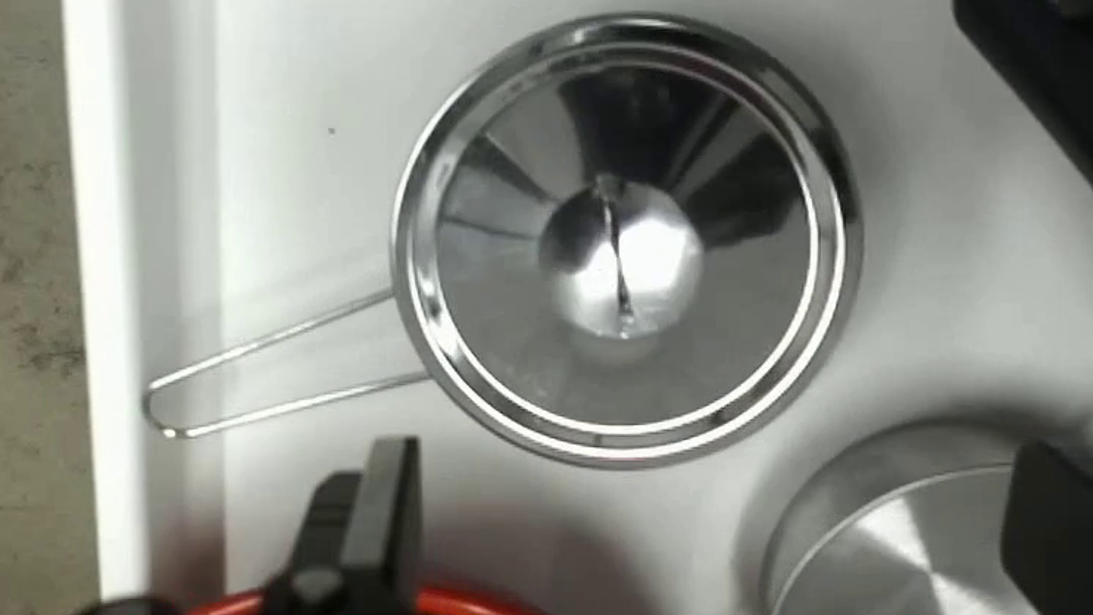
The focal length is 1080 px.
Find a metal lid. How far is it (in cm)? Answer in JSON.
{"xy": [625, 214], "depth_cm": 23.0}
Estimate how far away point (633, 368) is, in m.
0.240
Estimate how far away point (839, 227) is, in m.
0.224
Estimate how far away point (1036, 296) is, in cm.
25.5
